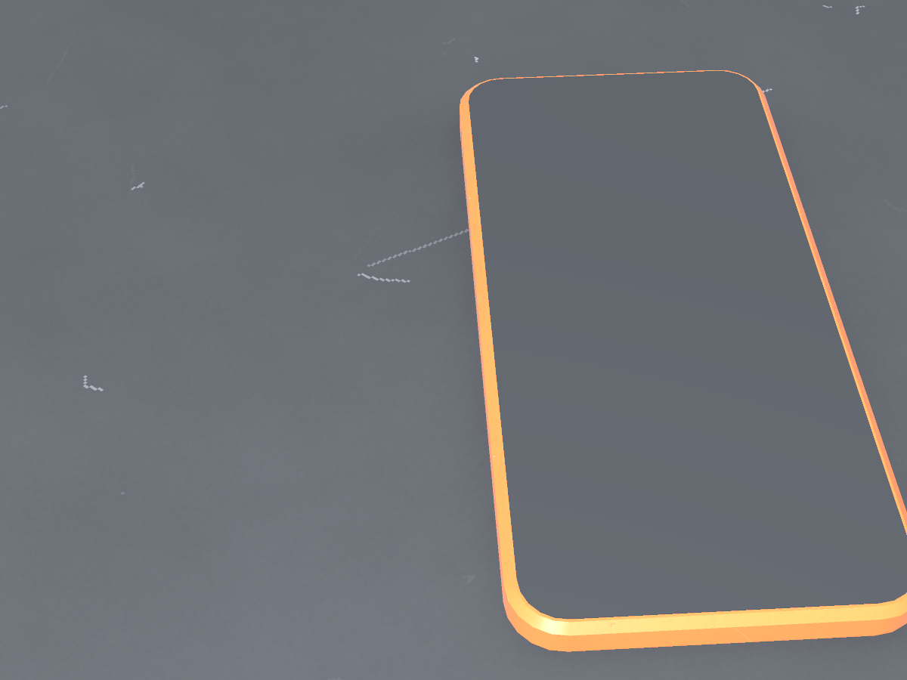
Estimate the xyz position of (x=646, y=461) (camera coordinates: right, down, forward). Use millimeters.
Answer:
(33, 21, 227)

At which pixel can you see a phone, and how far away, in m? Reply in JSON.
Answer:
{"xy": [667, 373], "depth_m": 0.240}

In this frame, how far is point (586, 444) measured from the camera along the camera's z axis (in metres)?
0.230

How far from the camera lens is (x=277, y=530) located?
0.228 m

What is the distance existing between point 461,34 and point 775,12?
78mm

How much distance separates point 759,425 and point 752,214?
5.4cm

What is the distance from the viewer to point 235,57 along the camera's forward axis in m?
0.318

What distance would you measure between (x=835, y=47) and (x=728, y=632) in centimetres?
16.7

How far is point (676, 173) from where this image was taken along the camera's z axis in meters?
0.277

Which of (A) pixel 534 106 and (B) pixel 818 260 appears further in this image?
(A) pixel 534 106

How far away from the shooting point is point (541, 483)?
224 millimetres

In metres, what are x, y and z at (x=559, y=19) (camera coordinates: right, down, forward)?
(0.026, -0.079, 0.328)

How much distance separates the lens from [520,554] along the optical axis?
0.705 feet

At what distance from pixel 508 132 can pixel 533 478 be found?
91 millimetres

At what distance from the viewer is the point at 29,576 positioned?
22.2 centimetres

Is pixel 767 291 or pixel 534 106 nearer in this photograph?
pixel 767 291

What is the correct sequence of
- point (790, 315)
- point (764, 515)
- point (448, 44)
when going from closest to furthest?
point (764, 515)
point (790, 315)
point (448, 44)

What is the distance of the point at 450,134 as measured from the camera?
0.298 m
